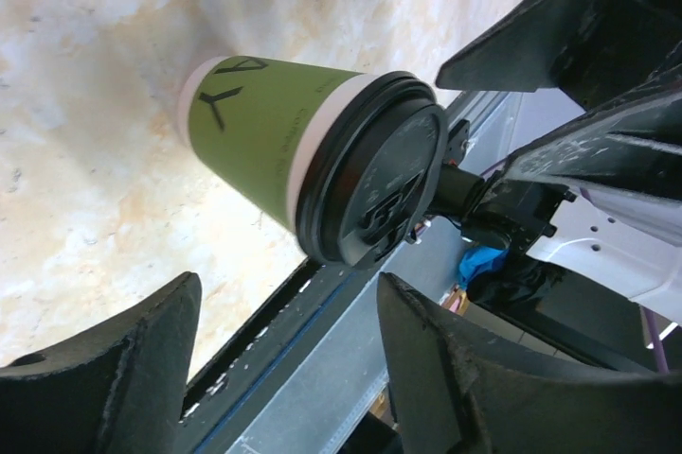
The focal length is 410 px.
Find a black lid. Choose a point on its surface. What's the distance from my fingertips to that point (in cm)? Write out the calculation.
Where the fingertips would meet: at (287, 280), depth ≈ 14.9 cm
Black lid: at (373, 169), depth ≈ 15.6 cm
Forward = object depth - fingertip depth = 15.6 - 14.9 = 0.7 cm
Right of the fingertips ≈ 3.3 cm
Down from the fingertips ≈ -4.1 cm
Total distance = √(forward² + right² + down²) = √(0.7² + 3.3² + (-4.1)²) = 5.3 cm
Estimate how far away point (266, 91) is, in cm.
18.6
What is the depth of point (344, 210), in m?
0.158
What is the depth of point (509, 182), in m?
0.446
